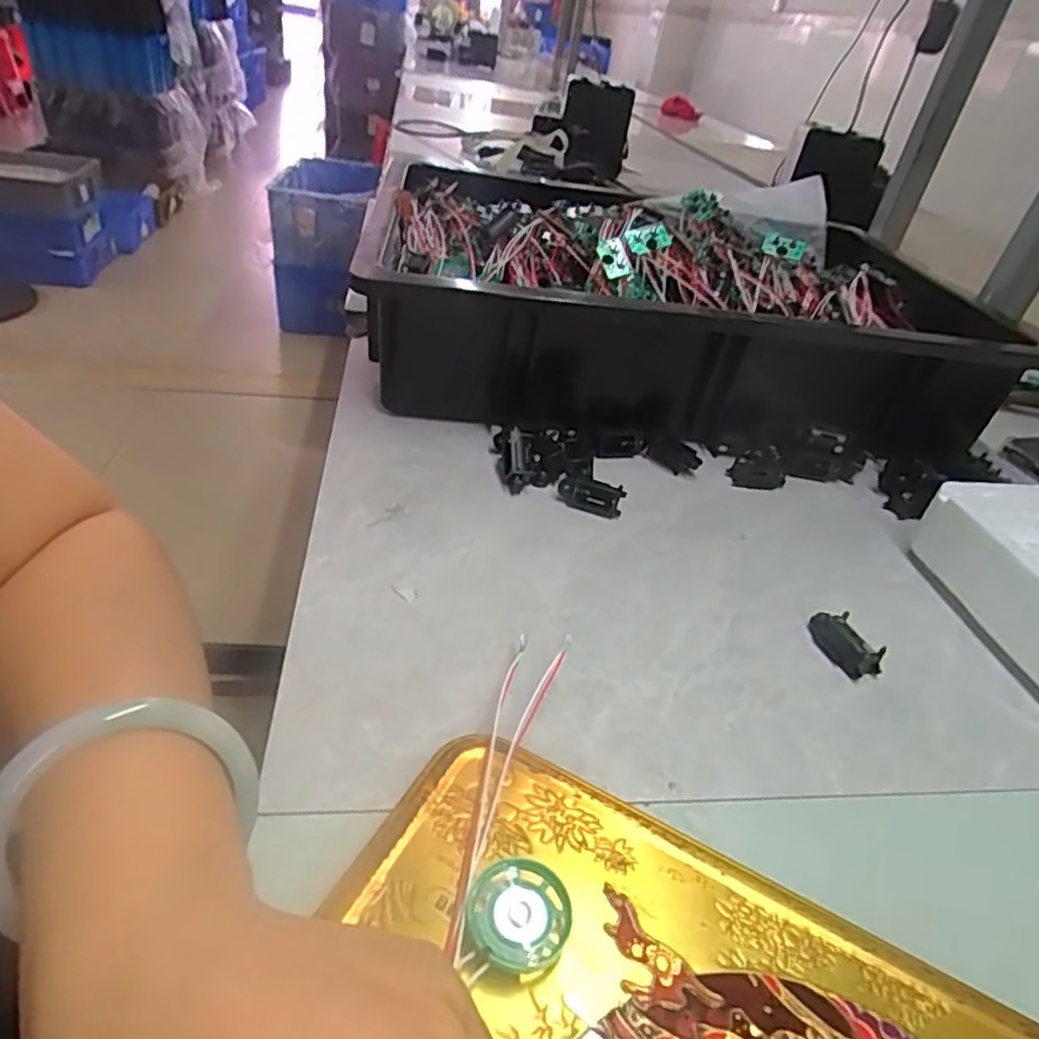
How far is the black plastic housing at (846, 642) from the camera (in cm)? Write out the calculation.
Edge pixels: (813, 615), (879, 674)
Physical size ≈ 4.0 cm
Size in pixels = √((879 - 813)² + (674 - 615)²) = 89 px
Focal length ≈ 680 px
Distance from the camera = focal length × physical size / size in pixels = 680 × 4.0 / 89 = 30.6 cm
